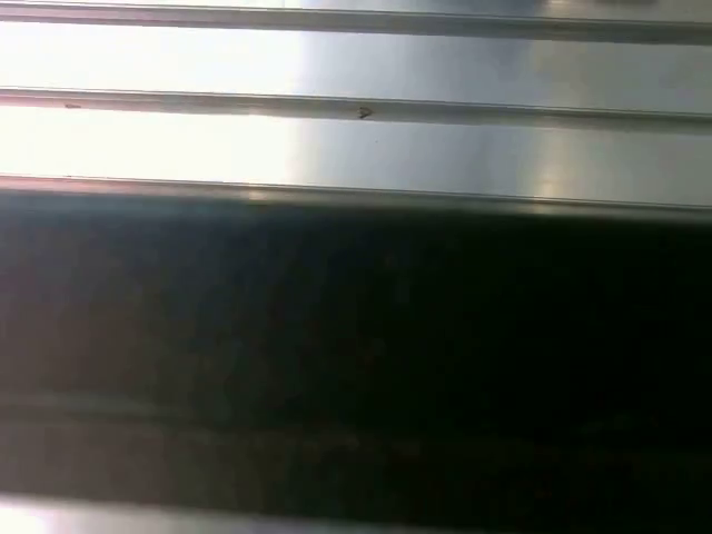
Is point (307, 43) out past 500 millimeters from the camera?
No

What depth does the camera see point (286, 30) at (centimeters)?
Approx. 19.7 centimeters

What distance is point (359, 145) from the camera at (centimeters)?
Approx. 19.3 centimeters

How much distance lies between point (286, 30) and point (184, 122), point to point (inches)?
Approx. 2.4 inches

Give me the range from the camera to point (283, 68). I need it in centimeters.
Approx. 19.6 centimeters

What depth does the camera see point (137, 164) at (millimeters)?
Approx. 196 millimeters

